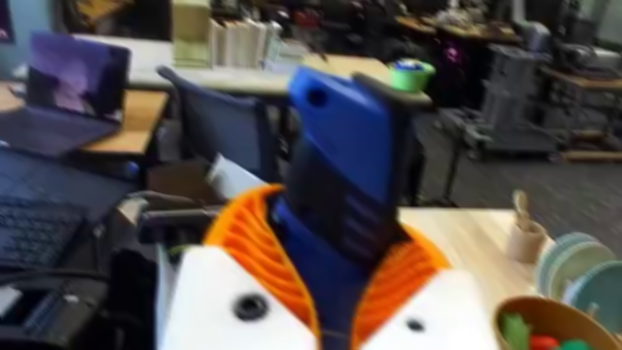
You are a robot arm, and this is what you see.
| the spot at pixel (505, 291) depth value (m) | 0.74 |
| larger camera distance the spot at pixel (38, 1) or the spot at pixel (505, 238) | spot at pixel (38, 1) |
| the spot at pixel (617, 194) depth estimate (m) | 3.54 |
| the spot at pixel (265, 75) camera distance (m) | 2.38 |
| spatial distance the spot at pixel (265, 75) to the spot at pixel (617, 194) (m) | 2.91 |
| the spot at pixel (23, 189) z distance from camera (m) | 0.80 |
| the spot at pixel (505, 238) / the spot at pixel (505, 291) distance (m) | 0.18 |
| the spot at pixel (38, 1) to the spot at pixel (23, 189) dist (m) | 2.26 |
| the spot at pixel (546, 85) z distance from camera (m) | 4.52 |
